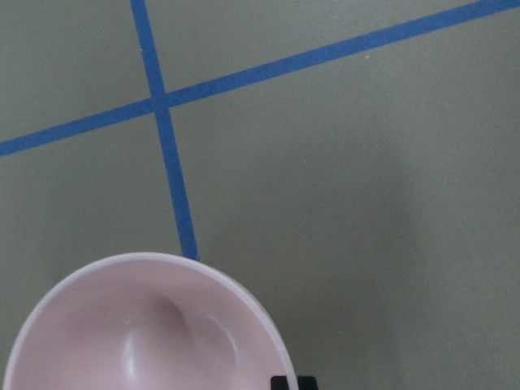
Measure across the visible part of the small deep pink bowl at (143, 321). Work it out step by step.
True size ~ 10.9 cm
Opposite edges: (26, 321), (271, 321)
Apparent size = 271 - 26 = 245 px
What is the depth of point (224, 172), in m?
0.227
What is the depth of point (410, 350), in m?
0.203
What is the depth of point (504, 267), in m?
0.199
